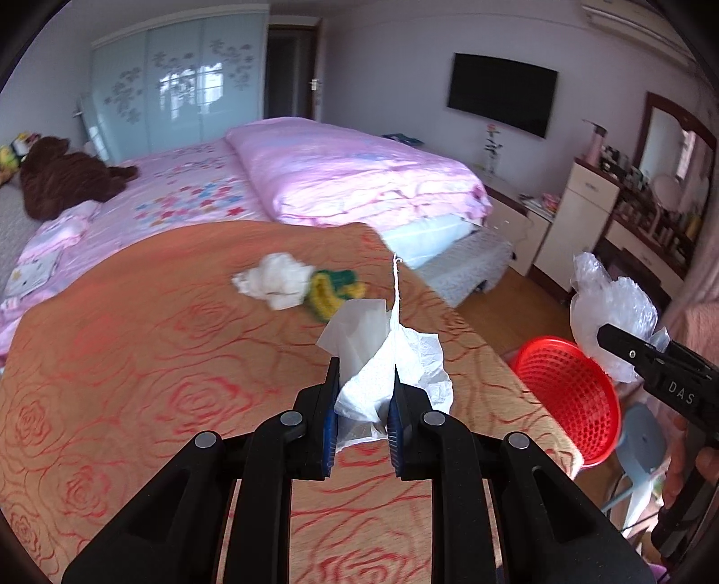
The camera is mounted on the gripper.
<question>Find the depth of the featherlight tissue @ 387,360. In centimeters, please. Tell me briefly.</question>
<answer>That's 9.6cm.</answer>
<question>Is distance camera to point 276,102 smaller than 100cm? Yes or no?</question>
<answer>No</answer>
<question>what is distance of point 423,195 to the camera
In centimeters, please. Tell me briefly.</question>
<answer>Roughly 82.5cm from the viewpoint.</answer>
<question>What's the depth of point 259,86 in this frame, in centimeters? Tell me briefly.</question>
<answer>About 249.7cm.</answer>
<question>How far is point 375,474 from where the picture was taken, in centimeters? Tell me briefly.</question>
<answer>It's about 16.2cm away.</answer>
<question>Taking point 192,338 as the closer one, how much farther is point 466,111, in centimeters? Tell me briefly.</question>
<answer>Around 147.2cm deeper.</answer>
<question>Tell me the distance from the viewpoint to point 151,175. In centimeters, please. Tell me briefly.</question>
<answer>It's roughly 109.0cm from the lens.</answer>
